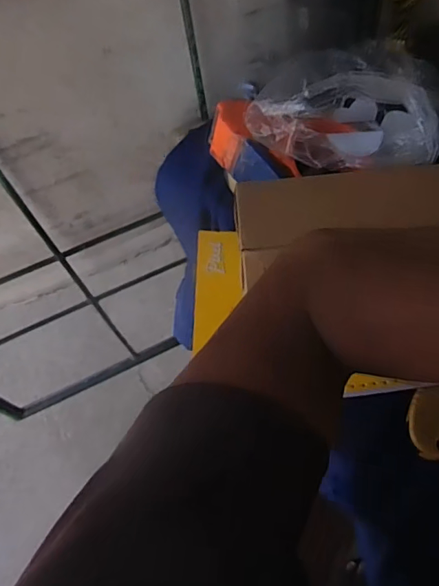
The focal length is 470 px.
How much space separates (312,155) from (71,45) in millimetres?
234

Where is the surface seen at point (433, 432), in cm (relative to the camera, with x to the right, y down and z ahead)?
(15.1, 9.7, 31.5)

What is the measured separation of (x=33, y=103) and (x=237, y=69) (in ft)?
0.667

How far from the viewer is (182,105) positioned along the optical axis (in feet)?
1.668

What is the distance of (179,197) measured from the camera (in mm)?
487

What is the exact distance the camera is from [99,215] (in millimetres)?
598

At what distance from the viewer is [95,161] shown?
1.732ft

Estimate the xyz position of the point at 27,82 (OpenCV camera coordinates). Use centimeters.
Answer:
(-16.7, -18.8, 42.8)

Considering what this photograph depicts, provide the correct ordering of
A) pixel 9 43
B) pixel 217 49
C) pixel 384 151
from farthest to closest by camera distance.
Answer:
1. pixel 217 49
2. pixel 9 43
3. pixel 384 151

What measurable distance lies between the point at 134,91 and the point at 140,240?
0.273 m

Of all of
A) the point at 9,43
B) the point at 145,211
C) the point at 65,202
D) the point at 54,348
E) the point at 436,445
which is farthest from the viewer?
the point at 54,348

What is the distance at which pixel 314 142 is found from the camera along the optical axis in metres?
0.353

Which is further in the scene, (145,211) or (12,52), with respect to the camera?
(145,211)

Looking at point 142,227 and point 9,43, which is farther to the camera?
point 142,227

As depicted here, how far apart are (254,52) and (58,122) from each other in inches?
8.36

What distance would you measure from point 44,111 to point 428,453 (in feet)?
1.447

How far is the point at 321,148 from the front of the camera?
353mm

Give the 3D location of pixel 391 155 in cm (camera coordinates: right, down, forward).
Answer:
(13.5, -10.8, 34.5)

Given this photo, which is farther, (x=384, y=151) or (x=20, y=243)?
(x=20, y=243)

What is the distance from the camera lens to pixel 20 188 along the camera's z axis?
51.1 cm

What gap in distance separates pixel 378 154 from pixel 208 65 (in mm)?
215

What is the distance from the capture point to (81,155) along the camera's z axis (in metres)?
0.513

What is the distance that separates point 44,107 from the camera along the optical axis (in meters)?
0.452
